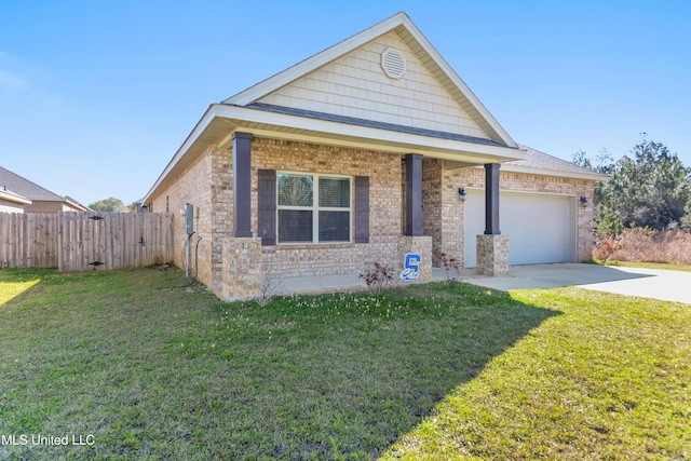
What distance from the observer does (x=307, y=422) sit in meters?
2.60

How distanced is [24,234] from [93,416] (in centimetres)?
1226

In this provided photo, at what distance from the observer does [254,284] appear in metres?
6.29

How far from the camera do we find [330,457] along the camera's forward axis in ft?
7.32

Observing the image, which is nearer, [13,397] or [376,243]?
[13,397]

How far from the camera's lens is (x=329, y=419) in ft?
8.66

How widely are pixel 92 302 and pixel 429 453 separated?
22.0ft

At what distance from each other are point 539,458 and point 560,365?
66.1 inches

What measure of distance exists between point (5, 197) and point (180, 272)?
11408mm

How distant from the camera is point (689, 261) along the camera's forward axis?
1228 centimetres

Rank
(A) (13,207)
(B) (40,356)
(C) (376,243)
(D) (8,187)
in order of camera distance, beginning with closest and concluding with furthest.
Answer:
(B) (40,356) < (C) (376,243) < (A) (13,207) < (D) (8,187)

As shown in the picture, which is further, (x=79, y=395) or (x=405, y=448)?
(x=79, y=395)

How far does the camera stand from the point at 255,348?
4.09m

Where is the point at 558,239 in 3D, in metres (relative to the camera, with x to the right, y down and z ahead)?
(7.74, 0.31, 12.65)

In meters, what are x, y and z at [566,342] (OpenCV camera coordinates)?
(2.68, 1.36, 4.23)

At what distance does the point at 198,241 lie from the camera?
28.8ft

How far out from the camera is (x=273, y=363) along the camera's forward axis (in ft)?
12.0

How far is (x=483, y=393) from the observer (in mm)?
3051

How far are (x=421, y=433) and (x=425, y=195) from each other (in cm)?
883

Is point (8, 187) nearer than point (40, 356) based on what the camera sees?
No

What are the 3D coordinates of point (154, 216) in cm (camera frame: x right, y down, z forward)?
(-676, -50, 1238)

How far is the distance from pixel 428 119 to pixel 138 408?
8.00 metres

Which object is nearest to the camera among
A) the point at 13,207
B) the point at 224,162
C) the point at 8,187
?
the point at 224,162
